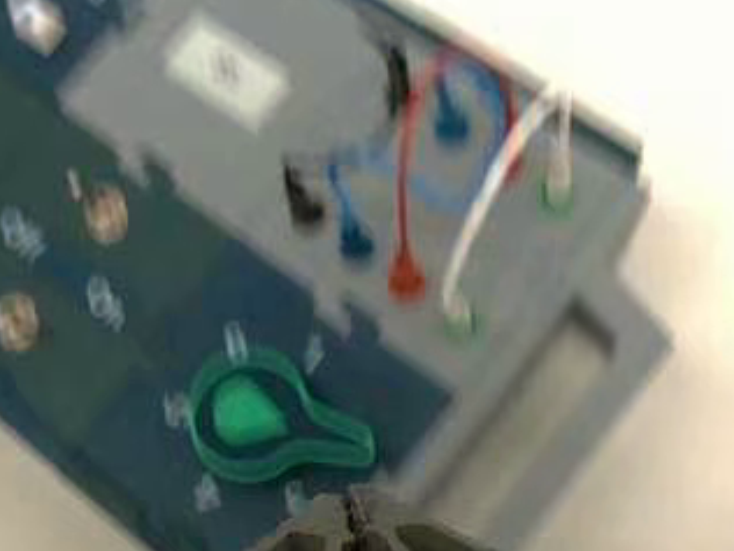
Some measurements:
Prompt: Tell me the distance from the camera to pixel (670, 82). Answer in centimeters. Tell me briefly.
Response: Somewhere near 46.0 cm.

Prompt: What's the range from the camera to pixel (356, 22), in centimeters? Tell me briefly.
Response: 39.4 cm from the camera.

Prompt: the depth at pixel (61, 168), in centimeters? Tell me briefly.
Response: I'd say 39.0 cm.

Prompt: Give me the range from the camera to pixel (421, 210). Answer in centimeters. Tell me briefly.
Response: That's 36.9 cm.

